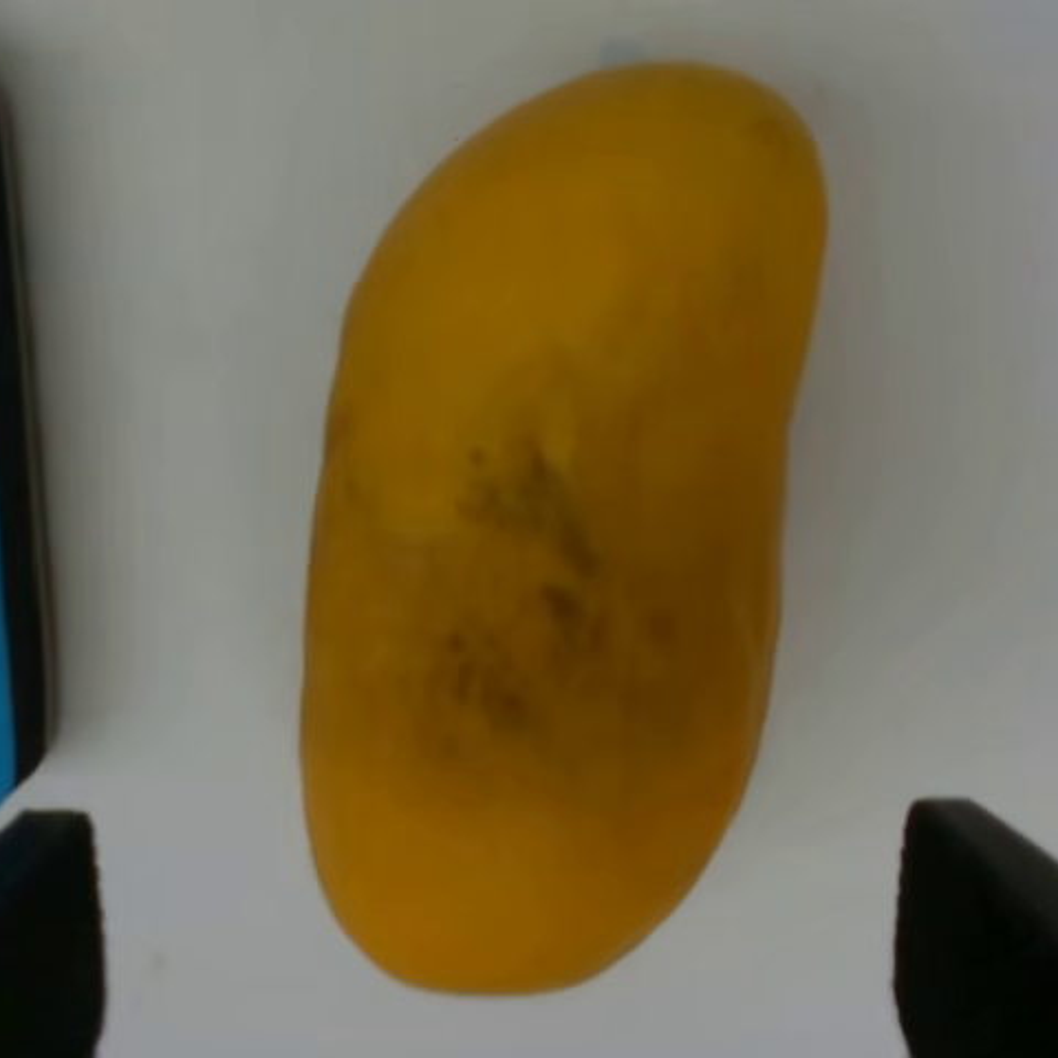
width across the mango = 56 mm
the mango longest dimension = 113 mm
